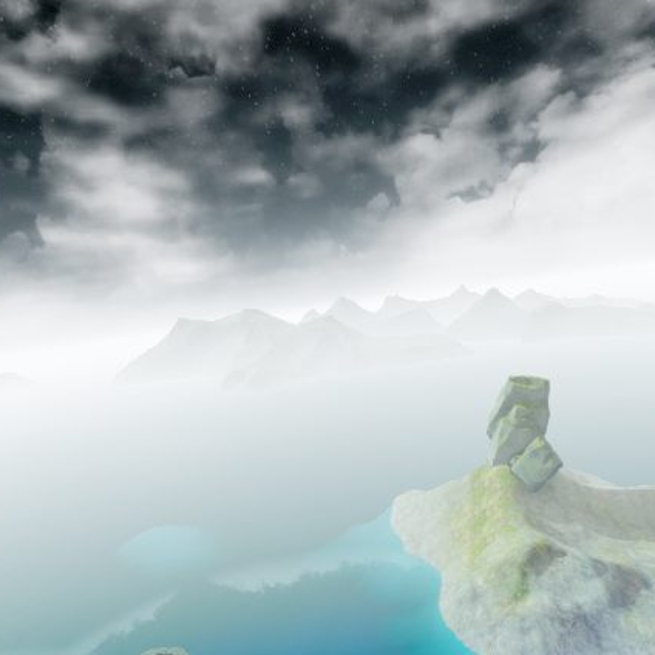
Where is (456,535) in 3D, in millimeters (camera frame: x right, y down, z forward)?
(20364, 33593, 74517)

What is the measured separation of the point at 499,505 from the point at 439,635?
70.9 feet

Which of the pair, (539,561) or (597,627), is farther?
(539,561)

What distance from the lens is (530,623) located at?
170ft

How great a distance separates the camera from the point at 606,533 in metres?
69.4

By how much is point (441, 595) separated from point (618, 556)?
2437 cm

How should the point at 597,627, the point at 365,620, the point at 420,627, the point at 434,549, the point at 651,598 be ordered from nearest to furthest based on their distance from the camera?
the point at 597,627
the point at 651,598
the point at 420,627
the point at 365,620
the point at 434,549

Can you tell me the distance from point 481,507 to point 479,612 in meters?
20.4

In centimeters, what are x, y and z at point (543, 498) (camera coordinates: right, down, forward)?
(3329, 2719, 7367)

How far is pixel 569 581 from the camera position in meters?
56.5

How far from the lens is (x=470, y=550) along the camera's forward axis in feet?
227

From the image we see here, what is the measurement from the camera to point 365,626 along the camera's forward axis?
67786 millimetres

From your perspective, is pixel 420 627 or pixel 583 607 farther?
pixel 420 627

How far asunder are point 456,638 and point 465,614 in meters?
3.08

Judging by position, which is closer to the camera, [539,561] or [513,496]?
[539,561]

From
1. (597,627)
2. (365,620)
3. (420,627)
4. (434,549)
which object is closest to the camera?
(597,627)

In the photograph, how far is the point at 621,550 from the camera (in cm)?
6567

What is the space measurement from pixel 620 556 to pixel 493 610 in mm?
21389

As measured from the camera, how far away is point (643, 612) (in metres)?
52.5

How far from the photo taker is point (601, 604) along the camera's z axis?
53494mm

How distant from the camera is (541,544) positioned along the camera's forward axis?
60.7m

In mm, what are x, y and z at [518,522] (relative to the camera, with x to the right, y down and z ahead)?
(27420, 28820, 68086)

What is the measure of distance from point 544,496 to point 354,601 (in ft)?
113
